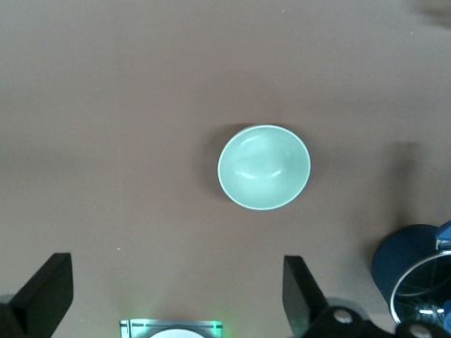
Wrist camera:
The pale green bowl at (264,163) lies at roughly 56.7 cm from the camera.
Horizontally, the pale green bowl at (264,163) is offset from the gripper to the right.
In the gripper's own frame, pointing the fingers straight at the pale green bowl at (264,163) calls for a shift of 11.0 cm right and 3.5 cm down.
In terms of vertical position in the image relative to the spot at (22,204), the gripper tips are further down.
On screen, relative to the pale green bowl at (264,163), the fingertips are lower.
